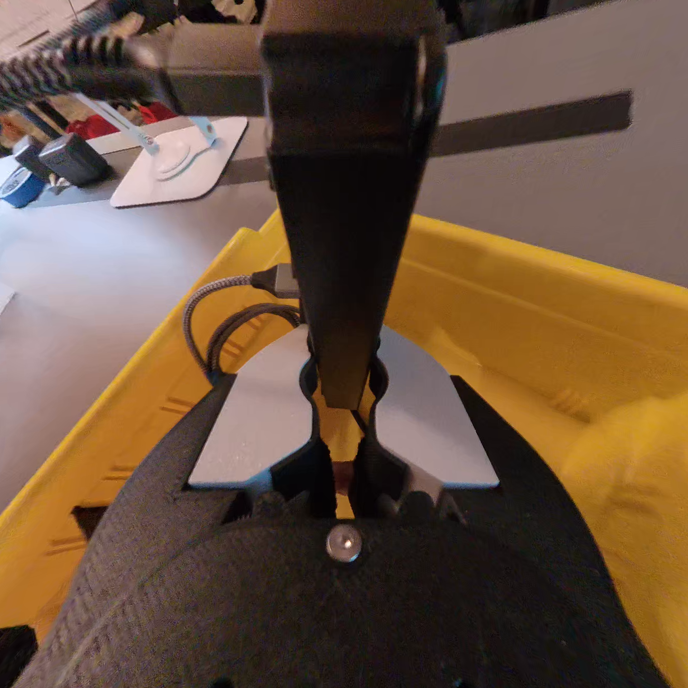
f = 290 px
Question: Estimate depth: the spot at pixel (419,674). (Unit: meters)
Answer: 0.037

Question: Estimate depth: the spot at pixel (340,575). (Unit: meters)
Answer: 0.046

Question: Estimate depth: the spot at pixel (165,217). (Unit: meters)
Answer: 0.402

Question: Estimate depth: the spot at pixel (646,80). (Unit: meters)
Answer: 0.237

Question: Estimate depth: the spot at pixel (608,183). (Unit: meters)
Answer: 0.213

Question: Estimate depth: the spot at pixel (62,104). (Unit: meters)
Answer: 2.734

